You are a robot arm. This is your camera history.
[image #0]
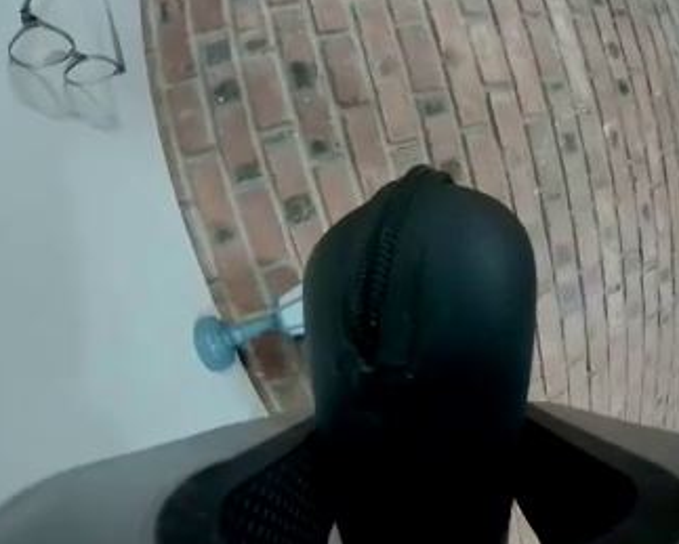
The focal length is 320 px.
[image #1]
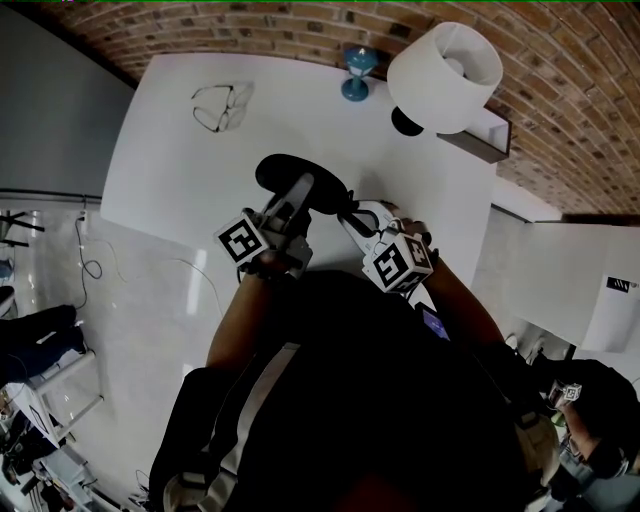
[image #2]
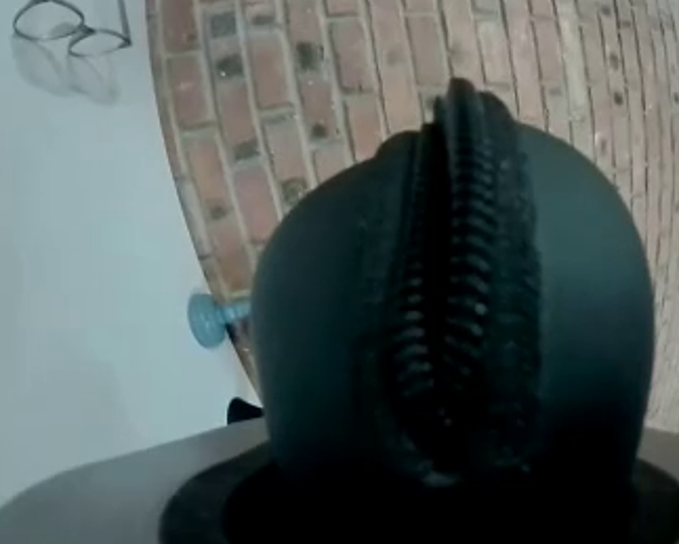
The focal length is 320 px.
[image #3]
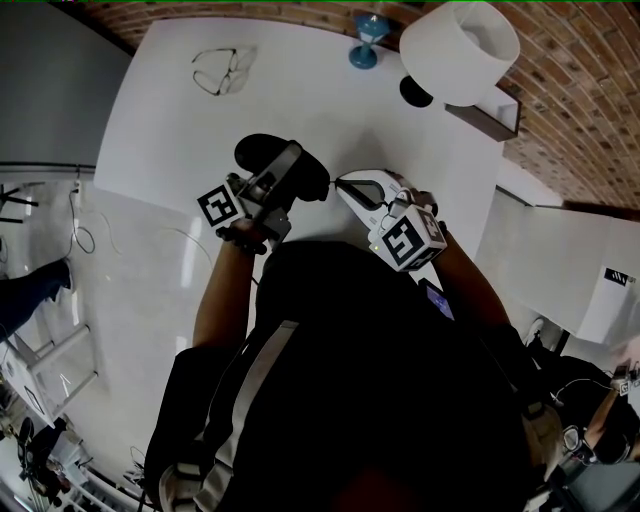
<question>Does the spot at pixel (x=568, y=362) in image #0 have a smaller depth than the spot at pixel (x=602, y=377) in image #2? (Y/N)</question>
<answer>N</answer>
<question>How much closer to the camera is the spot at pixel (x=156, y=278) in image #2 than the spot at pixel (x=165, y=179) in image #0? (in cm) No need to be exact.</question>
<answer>7 cm</answer>
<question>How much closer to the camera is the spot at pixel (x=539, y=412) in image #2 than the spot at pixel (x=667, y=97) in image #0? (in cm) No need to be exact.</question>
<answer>33 cm</answer>
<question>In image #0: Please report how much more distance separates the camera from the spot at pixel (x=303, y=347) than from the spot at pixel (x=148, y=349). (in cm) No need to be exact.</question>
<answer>20 cm</answer>
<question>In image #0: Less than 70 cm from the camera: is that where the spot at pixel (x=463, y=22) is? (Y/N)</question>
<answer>Y</answer>
